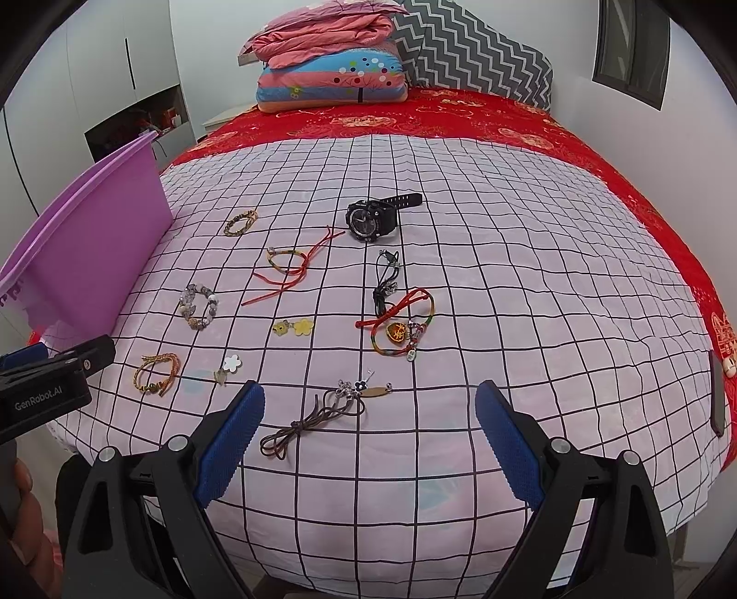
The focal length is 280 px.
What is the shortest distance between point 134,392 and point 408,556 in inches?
12.33

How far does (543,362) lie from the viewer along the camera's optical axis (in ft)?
0.801

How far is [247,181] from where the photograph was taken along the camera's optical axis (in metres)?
0.491

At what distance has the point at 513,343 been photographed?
260 mm

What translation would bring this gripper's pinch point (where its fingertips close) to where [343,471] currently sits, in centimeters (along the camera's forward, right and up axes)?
(6.4, -2.2, -8.4)

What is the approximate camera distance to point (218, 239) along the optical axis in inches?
14.61

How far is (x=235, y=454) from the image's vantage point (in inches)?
3.07

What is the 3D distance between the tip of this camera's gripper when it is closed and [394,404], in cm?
10.6

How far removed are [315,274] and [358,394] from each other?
159 mm

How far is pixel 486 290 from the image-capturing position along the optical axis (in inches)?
11.77

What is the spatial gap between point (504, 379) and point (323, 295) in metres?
0.203

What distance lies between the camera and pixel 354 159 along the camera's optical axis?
53.5cm

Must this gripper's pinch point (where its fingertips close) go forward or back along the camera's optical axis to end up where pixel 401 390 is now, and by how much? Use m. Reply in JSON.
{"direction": "forward", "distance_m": 0.105}

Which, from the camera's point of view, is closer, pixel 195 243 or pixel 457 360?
pixel 457 360

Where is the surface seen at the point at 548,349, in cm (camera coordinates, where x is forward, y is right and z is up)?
(25.2, 18.5, -3.7)

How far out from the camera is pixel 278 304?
11.73 inches

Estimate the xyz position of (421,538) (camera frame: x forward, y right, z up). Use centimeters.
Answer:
(16.1, 3.8, -16.8)

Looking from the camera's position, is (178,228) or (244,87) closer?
(178,228)

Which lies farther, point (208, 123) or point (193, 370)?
point (208, 123)

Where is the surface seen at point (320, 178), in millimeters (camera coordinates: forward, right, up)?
(480, -93, 254)

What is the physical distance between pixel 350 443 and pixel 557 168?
811 mm

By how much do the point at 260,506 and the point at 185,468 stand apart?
163 millimetres

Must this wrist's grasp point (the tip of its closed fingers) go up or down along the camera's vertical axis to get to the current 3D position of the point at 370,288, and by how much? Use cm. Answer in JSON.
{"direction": "up", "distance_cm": 6.5}

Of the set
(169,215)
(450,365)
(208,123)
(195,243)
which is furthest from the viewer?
(208,123)

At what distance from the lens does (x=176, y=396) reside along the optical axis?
0.743 feet

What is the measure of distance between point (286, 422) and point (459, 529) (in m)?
0.165

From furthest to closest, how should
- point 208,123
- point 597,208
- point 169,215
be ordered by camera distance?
point 208,123, point 597,208, point 169,215
